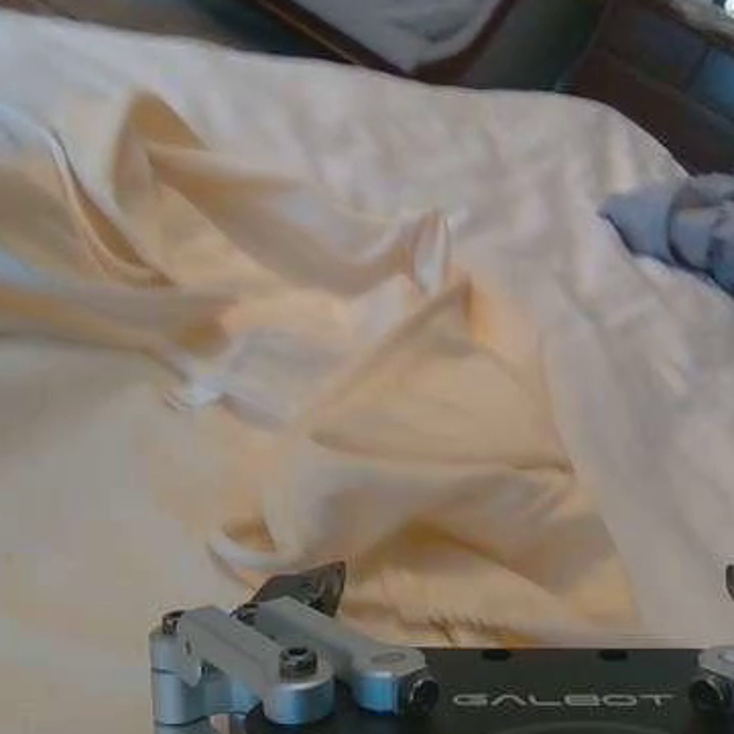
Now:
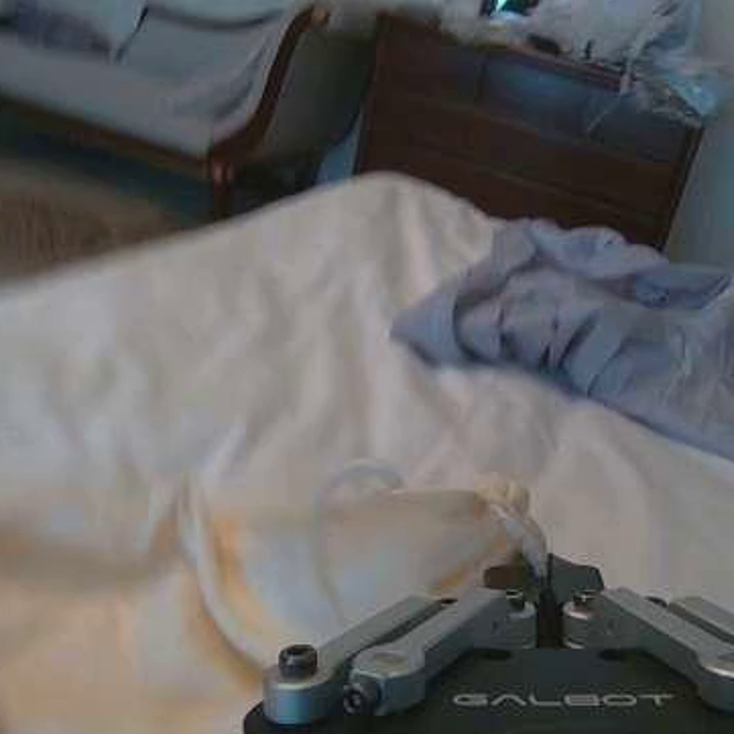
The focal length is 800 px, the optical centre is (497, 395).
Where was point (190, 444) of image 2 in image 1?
[414, 208]
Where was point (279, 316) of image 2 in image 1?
[497, 161]
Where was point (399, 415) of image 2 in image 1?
[604, 268]
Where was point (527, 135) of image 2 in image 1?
[726, 133]
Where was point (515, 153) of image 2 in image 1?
[708, 148]
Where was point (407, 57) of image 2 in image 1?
[630, 27]
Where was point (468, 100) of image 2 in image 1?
[677, 84]
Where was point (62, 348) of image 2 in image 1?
[308, 102]
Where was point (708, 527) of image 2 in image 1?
out of view
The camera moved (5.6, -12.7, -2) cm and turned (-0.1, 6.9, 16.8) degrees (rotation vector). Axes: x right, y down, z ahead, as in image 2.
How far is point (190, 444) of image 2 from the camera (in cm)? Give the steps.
Same point in image 1: (414, 208)
Lens distortion: small
Without the rotation = (414, 208) rotated by (0.1, -6.9, -16.8) degrees = (264, 249)
Parallax in y = 249 − 444 = -195 px
Pixels from centre = 249 − 395 = -146 px
Depth = (focal length × move down − pixels from centre × move ahead) ÷ parallax = (800 × (-12.7) − (-146) × (-2)) ÷ (-195) = (-10160 − 292) ÷ (-195) = -10452 ÷ (-195) = 53.6 cm
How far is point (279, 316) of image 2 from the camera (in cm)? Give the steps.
Same point in image 1: (497, 161)
Lens distortion: small
Without the rotation = (497, 161) rotated by (0.1, -6.9, -16.8) degrees = (333, 181)
Parallax in y = 181 − 316 = -135 px
Pixels from centre = 181 − 395 = -214 px
Depth = (focal length × move down − pixels from centre × move ahead) ÷ parallax = (800 × (-12.7) − (-214) × (-2)) ÷ (-135) = (-10160 − 428) ÷ (-135) = -10588 ÷ (-135) = 78.4 cm
